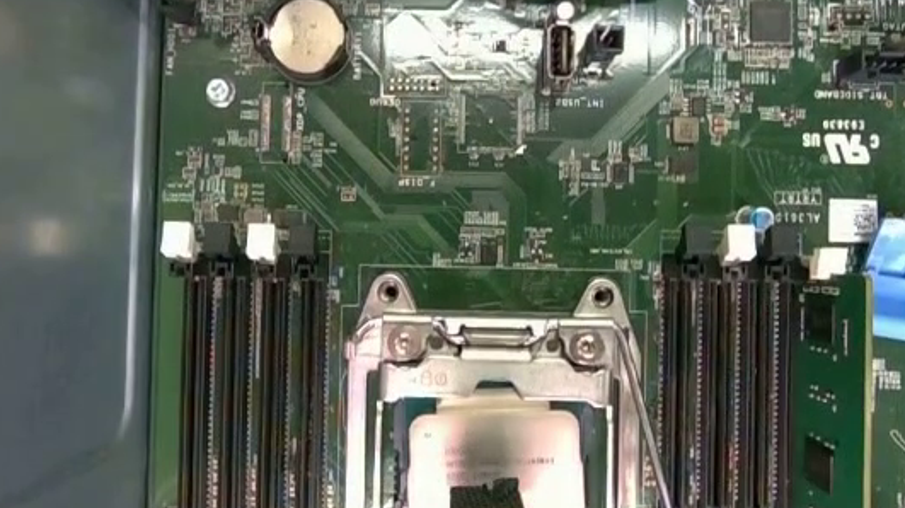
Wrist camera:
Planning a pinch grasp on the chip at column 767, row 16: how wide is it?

0.011 meters

